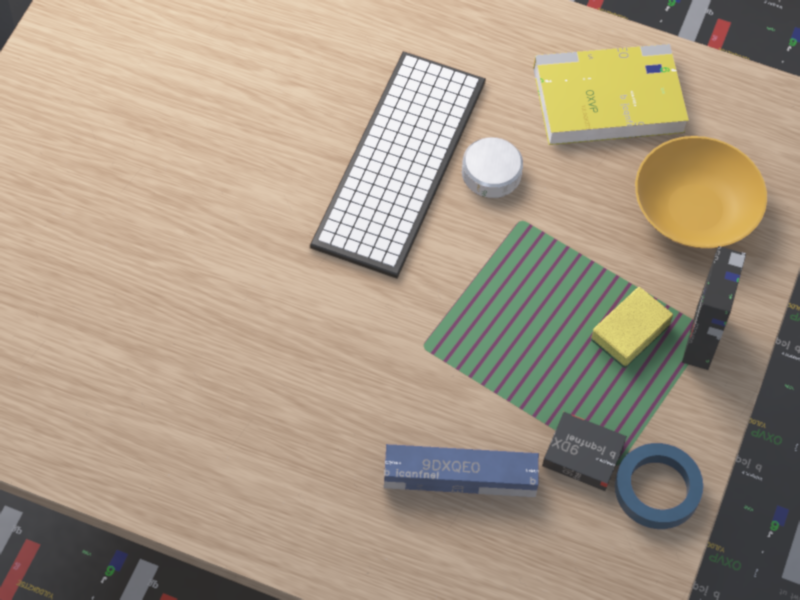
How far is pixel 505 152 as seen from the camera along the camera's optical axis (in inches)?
104.04

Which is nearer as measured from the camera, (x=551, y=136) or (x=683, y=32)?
(x=551, y=136)

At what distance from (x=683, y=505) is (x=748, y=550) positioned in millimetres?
902

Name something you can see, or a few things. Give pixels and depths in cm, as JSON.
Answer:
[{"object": "box", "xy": [584, 451], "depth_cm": 242.9}, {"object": "bowl", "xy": [700, 192], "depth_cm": 265.8}]

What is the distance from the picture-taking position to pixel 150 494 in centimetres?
240.8

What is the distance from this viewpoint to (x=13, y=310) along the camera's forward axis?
2532 mm

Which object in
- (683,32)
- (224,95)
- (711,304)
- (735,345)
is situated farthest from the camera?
(683,32)

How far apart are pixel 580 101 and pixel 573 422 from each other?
50.9 cm

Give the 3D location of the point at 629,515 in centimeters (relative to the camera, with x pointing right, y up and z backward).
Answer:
(29.5, -27.7, -241.0)

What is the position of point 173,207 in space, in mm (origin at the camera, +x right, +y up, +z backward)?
(-316, 129, -2621)

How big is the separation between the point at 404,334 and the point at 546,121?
1.324 feet

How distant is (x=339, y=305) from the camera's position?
255.3 cm

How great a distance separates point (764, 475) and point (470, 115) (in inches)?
39.44

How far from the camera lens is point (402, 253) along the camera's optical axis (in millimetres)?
2580

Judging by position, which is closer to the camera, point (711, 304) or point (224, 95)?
point (711, 304)

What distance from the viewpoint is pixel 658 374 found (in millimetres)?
2517

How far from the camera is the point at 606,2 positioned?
3.829 m

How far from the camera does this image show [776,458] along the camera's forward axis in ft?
10.956
